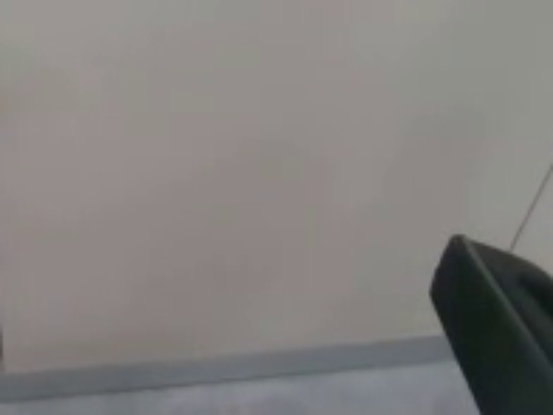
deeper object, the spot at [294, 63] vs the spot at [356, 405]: The spot at [356, 405]
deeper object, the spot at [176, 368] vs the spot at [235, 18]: The spot at [176, 368]
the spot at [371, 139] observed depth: 680 millimeters
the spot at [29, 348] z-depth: 739 millimeters
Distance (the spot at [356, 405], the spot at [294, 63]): 446 millimeters
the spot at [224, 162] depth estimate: 657 millimeters
